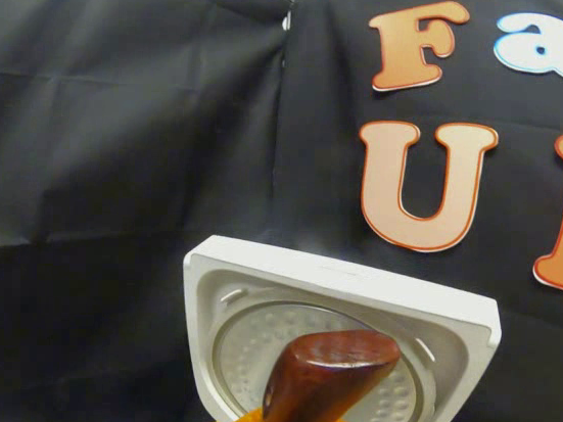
Compare the depth of the spot at (x=543, y=204) and the dark brown wooden spoon at (x=323, y=378); which is closer to the camera? -> The dark brown wooden spoon at (x=323, y=378) is nearer the lens.
Is the distance from the camera to the spot at (x=422, y=366) greater than the distance to the spot at (x=333, y=240)? Answer yes or no. -> no
Distance to the spot at (x=145, y=188) exceeds distance to the spot at (x=38, y=300) by how much? -> Something like 7.8 in.
How far away does the spot at (x=163, y=104) sit from the point where this was shot? -> Estimated at 31.1 in.
